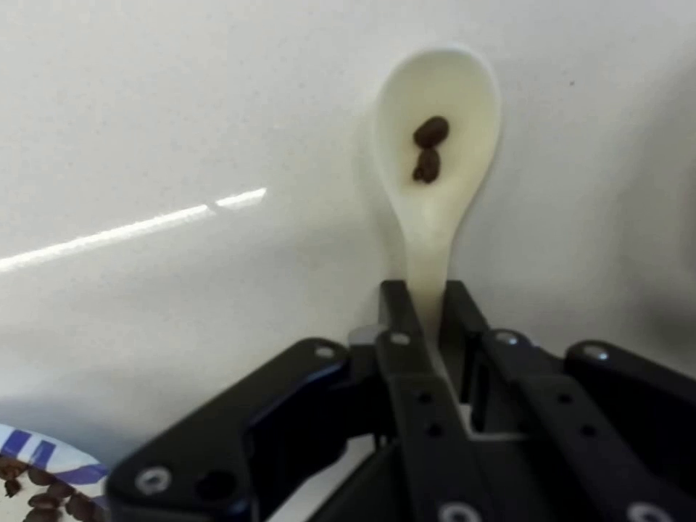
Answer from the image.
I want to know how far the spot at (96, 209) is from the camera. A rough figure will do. Around 157 mm.
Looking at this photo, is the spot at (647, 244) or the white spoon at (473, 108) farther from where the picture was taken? The spot at (647, 244).
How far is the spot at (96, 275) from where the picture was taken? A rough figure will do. Around 163 mm.
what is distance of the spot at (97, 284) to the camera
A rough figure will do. Around 164 mm.
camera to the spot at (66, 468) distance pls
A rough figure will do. Around 140 mm.
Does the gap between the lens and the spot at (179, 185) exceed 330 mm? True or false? False.
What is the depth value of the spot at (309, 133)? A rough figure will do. Around 156 mm.
